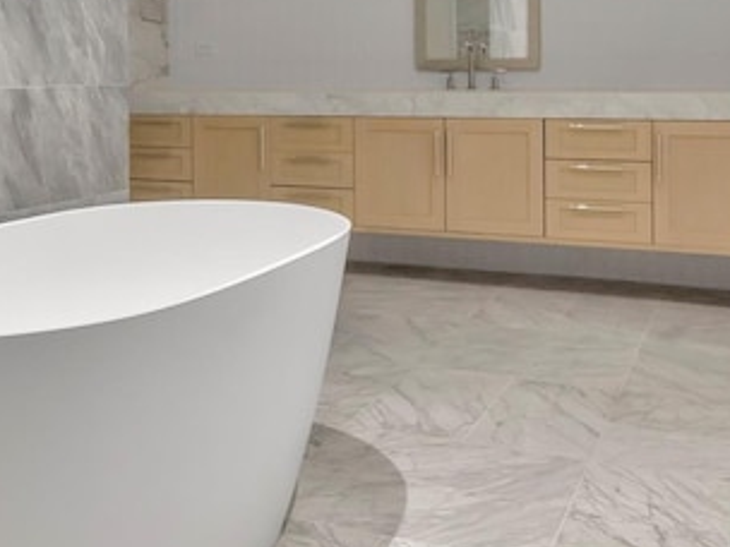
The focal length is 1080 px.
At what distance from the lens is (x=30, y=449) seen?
4.41ft

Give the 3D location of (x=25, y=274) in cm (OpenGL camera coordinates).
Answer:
(-77, 0, -237)

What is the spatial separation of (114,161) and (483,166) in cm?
209

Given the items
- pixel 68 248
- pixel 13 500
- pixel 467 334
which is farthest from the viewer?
pixel 467 334

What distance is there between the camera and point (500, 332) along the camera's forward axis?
416 centimetres

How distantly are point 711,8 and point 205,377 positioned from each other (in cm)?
401

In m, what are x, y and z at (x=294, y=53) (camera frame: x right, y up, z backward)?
(-0.38, 1.15, -5.66)

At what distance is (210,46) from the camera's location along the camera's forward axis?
584 cm

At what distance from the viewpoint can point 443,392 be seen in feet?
10.9

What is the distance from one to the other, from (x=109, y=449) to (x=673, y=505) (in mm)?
1470

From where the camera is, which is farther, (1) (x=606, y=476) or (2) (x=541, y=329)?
(2) (x=541, y=329)

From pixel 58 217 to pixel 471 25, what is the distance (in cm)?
323

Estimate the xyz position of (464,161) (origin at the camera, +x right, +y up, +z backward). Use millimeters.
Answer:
(421, 482, -4762)

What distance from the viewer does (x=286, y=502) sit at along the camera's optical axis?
2.09 meters

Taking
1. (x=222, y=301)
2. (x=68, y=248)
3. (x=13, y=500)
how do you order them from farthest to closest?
1. (x=68, y=248)
2. (x=222, y=301)
3. (x=13, y=500)

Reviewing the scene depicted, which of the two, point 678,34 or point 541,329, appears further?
point 678,34

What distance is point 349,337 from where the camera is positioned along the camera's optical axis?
4.02m

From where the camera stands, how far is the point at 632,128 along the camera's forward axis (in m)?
4.52

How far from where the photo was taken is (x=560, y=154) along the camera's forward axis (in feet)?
15.2

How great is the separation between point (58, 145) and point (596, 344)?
2.11 meters

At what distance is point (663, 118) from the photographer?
4476 mm

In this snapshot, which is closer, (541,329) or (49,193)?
(49,193)

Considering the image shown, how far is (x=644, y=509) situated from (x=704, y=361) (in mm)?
1438
